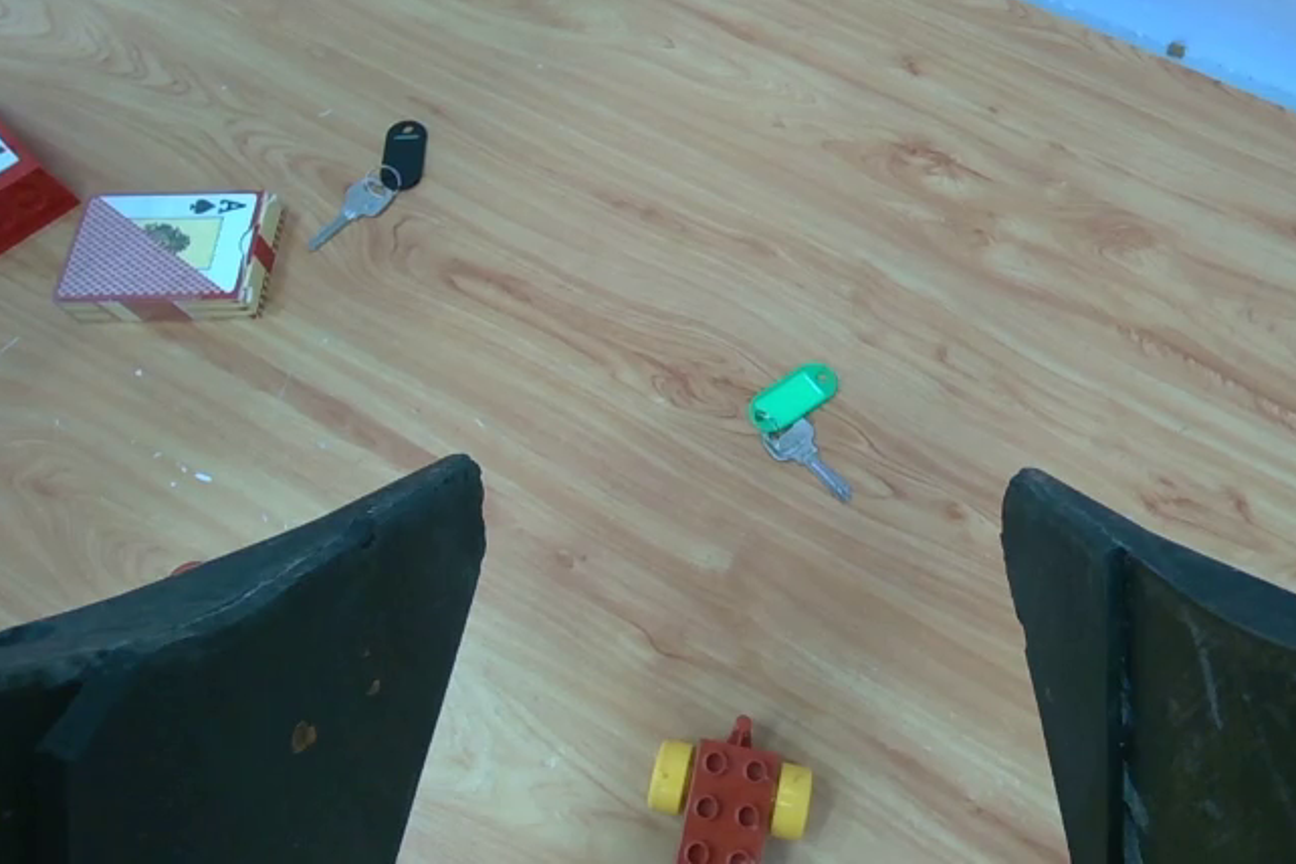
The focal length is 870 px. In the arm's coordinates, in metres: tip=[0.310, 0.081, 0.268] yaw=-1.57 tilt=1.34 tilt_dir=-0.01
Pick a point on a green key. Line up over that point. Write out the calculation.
Green key: at (800, 394)
Where the gripper would land: (732, 679)
Gap right in the picture ≈ 0.030 m
Gap up in the picture ≈ 0.134 m
Picture right, in the arm's axes = (cos(yaw), sin(yaw)) = (cos(-1.57), sin(-1.57)) = (0.001, -1.000)
Picture up, in the arm's axes = (-sin(yaw), cos(yaw)) = (1.000, 0.001)
Move = gap right · picture right + gap up · picture up = 0.030 · (0.001, -1.000) + 0.134 · (1.000, 0.001) = (0.134, -0.030) m
Target = tip + move = (0.310, 0.081) + (0.134, -0.030) = (0.444, 0.051) m
Length of the move = √(0.134² + (-0.030)²) = 0.137 m
Lined up already (within 0.02 m)? 0.137 ≥ 0.02, so no
